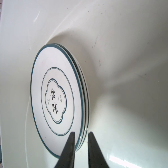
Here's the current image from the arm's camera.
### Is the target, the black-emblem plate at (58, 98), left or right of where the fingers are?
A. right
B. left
B

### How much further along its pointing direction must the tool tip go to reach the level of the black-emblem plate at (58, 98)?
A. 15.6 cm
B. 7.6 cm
B

